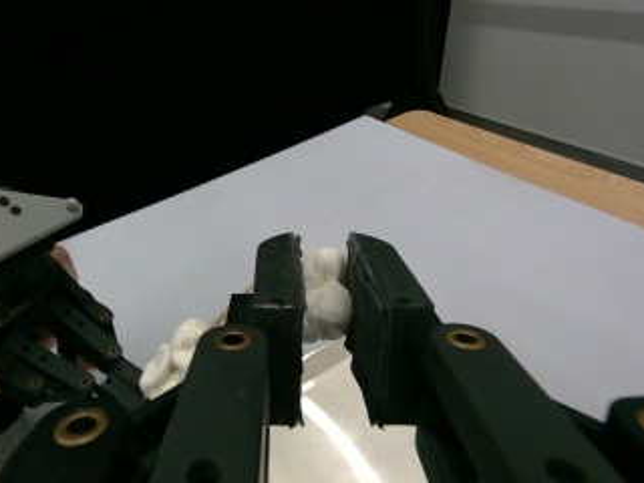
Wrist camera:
### How far is the white table at (510,264) from where the picture was taken? Report lengths in metres.
0.38

### Can you tell how far the white marshmallow at (320,292) is from the camera? Report lengths in metres.
0.10

### Quick check: how far is point (399,437) from the tray at (331,431)? Report lengths in metres.
0.04

### What depth would a depth sensor at the camera report for the tray at (331,431)? Report lengths in metres.
0.28

### Say the depth of point (218,246). Report lengths in metres.
0.45

### Work out which of point (486,280) and point (399,437) is closer to the camera.
point (399,437)

